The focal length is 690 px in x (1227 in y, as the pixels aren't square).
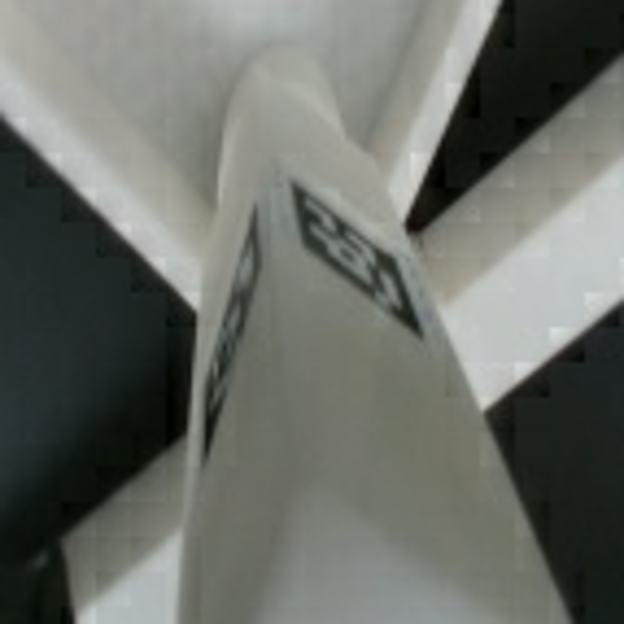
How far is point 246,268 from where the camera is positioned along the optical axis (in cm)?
10.8

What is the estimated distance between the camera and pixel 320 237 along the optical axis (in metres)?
0.10

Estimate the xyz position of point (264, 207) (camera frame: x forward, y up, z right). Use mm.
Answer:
(106, 9, -7)

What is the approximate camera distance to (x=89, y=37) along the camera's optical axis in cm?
17.8

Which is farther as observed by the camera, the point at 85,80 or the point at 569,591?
the point at 569,591

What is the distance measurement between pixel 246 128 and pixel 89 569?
9.2 cm

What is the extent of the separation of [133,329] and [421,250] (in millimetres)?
83

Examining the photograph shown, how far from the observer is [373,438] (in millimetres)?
71

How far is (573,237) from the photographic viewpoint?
170 millimetres

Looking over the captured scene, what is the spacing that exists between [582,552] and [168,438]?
0.13 meters

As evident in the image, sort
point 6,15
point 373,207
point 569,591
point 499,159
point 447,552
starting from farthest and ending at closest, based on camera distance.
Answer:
point 569,591
point 499,159
point 6,15
point 373,207
point 447,552

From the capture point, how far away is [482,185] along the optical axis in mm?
192

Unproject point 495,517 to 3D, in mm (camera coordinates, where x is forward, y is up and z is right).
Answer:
(77, -13, 20)

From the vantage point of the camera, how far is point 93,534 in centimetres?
20.4

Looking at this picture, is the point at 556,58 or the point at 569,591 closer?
the point at 556,58

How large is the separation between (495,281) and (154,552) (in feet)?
0.32

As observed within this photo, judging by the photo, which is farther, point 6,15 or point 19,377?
point 19,377

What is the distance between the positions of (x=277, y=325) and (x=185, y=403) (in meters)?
0.13

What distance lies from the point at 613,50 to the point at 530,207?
0.04 meters

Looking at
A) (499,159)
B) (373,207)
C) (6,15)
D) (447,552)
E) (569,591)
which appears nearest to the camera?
(447,552)

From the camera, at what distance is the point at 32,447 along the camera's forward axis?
0.675 feet

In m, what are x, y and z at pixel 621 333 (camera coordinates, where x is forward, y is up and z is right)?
(0.210, -0.004, 0.094)

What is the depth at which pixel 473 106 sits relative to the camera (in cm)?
19.1
